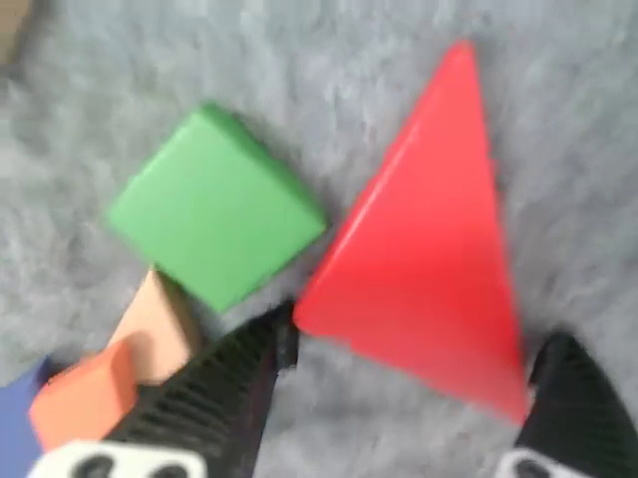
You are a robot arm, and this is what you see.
**Question:** Pick the nearer of the spot at column 385, row 389 and the spot at column 504, row 45.
**Answer:** The spot at column 504, row 45 is closer to the camera.

**Question:** What's the range from the camera to the spot at column 278, row 118? In metres, please.
**Answer:** Its depth is about 0.093 m.

**Question:** What is the distance between the camera and the spot at column 390, row 258? In metres, please.
**Answer:** 0.099 m, roughly.

**Question:** How far off is the spot at column 320, row 134 from whoever took this picture? In metres, please.
**Answer:** It's about 0.094 m away.

**Question:** Give me the direct distance from the spot at column 278, row 118 to the spot at column 504, row 45. In metres, please.
**Answer:** It comes to 0.046 m.

**Question:** does the camera sit more than 0.054 m from the spot at column 78, row 38
**Answer:** Yes

**Question:** Estimate the distance between the camera and the spot at column 68, row 112. In metres, please.
**Answer:** About 0.095 m from the camera.

